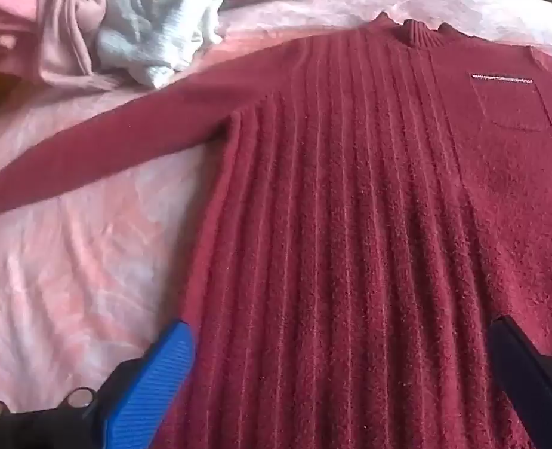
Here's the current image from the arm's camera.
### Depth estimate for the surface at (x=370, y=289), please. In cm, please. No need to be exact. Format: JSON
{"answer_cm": 25}

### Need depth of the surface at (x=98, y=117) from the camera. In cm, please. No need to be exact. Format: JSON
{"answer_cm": 46}

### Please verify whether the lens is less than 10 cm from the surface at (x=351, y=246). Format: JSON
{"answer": false}

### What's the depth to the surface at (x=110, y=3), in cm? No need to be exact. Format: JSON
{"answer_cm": 46}

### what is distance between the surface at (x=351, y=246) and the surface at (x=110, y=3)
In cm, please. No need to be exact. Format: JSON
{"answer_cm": 52}

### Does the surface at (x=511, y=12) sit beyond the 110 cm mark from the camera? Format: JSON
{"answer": false}

